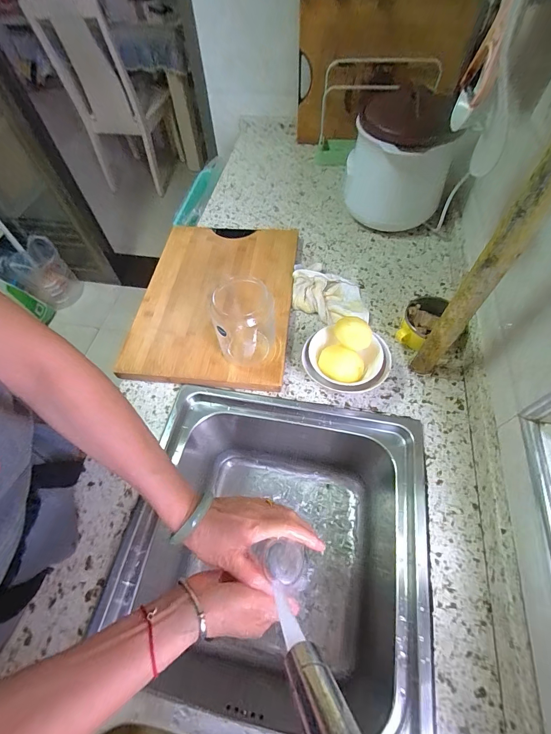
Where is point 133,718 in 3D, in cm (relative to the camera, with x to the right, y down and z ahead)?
(-16.0, 39.5, 36.4)

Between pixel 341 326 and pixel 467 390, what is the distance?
0.239 m

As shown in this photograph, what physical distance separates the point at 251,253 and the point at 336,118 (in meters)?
0.502

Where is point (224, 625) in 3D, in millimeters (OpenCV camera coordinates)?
(-49, 245, 310)

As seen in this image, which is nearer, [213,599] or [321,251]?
[213,599]

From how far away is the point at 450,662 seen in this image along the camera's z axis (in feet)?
1.226

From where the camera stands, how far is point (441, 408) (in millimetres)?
535

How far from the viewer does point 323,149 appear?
36.22 inches

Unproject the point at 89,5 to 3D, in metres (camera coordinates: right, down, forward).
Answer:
(-0.867, -1.679, 1.530)

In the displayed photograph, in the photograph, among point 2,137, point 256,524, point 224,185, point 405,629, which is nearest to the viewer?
point 256,524

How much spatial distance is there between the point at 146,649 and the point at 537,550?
15.95 inches

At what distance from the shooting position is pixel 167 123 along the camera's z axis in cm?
219.9

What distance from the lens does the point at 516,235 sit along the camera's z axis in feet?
1.038

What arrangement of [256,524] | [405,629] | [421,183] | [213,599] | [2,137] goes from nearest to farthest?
[213,599]
[256,524]
[405,629]
[421,183]
[2,137]

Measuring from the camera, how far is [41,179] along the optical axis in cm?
134.0

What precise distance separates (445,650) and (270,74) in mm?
1280

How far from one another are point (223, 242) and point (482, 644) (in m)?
0.771

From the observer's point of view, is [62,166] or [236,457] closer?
[236,457]

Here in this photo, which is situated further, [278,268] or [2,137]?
[2,137]

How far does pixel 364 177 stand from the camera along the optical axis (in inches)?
26.89

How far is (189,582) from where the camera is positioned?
33.2 centimetres

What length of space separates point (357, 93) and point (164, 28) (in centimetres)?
173.6

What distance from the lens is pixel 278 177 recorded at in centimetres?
88.9
